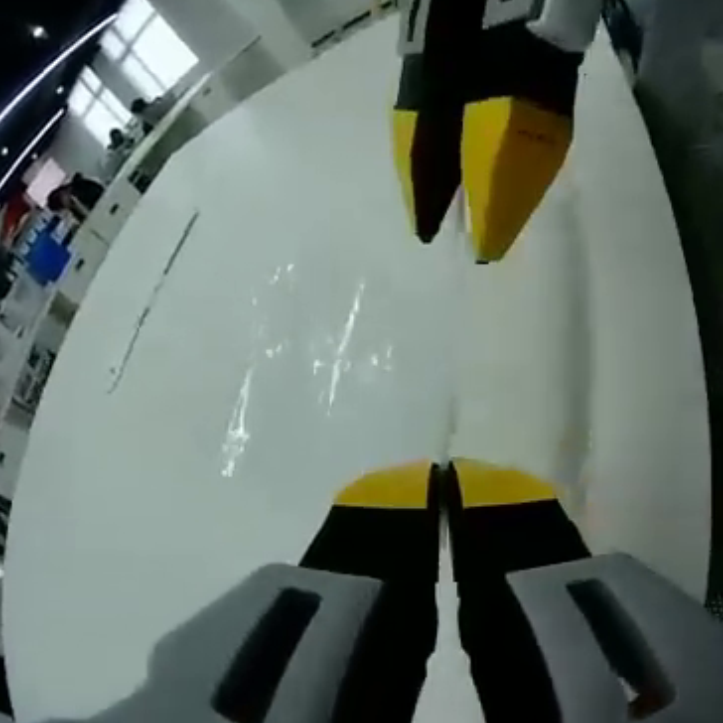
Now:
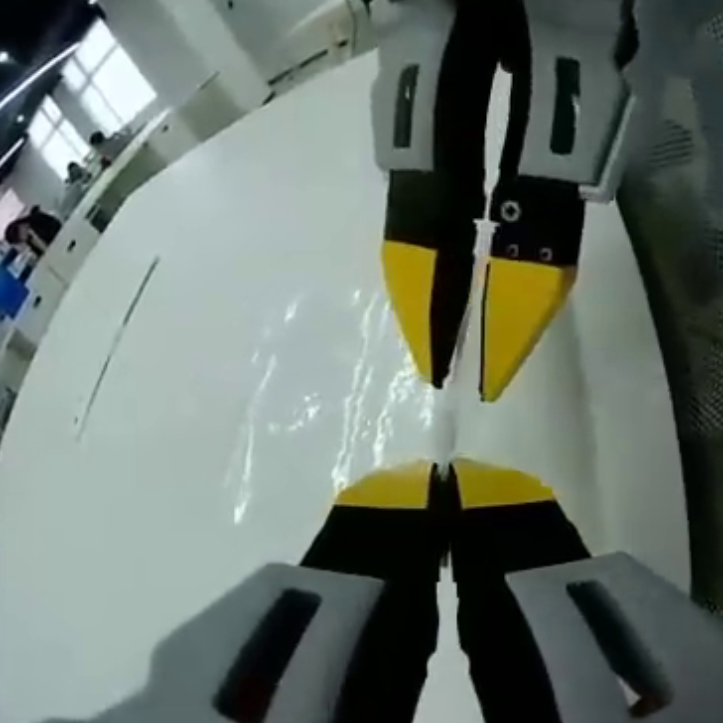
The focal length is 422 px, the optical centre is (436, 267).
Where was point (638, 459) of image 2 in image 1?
[665, 429]
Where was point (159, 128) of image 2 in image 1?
[201, 91]
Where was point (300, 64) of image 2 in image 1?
[344, 25]
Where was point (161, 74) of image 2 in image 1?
[202, 39]
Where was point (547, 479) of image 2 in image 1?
[568, 444]
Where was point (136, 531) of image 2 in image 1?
[160, 483]
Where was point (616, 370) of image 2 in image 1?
[648, 331]
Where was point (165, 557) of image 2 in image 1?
[186, 508]
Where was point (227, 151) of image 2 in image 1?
[267, 110]
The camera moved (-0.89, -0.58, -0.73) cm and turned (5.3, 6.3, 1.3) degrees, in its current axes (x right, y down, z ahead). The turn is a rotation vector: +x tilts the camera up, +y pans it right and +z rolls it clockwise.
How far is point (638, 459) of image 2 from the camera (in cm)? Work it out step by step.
In image 1: (665, 429)
Lens distortion: too large to triangulate
Estimated depth ≈ 14.7 cm
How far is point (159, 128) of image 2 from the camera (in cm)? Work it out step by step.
In image 1: (201, 91)
Lens distortion: too large to triangulate
Estimated depth ≈ 248.6 cm
